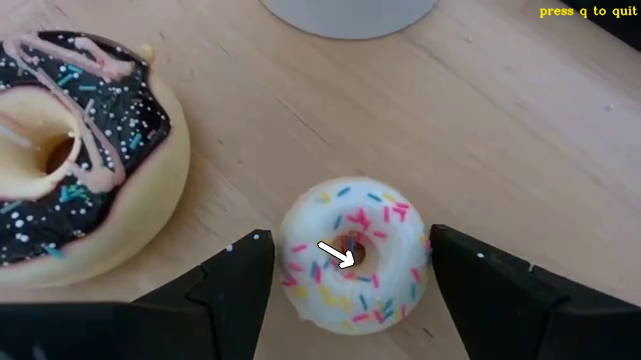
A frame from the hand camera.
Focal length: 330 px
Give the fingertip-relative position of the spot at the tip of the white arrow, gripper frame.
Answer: Left: 0.002 m; down: 0.001 m; back: 0.013 m
